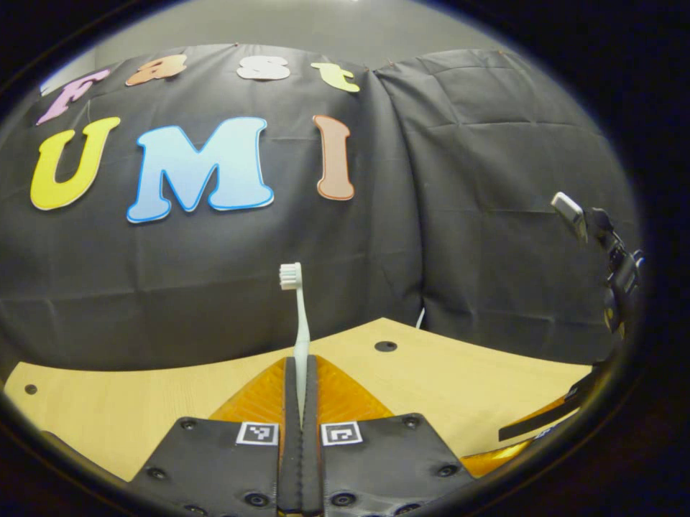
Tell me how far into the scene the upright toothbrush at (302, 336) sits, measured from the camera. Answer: 14.5 cm
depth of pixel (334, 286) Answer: 75.6 cm
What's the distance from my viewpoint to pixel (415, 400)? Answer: 31.9 cm
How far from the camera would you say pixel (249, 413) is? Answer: 6.2 cm
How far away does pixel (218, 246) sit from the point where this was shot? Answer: 53.8 cm
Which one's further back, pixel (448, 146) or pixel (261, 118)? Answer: Pixel (448, 146)
